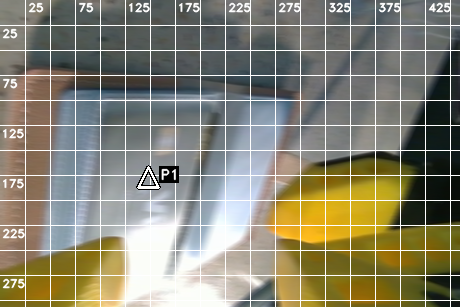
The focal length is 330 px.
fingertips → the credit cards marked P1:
4 centimetres
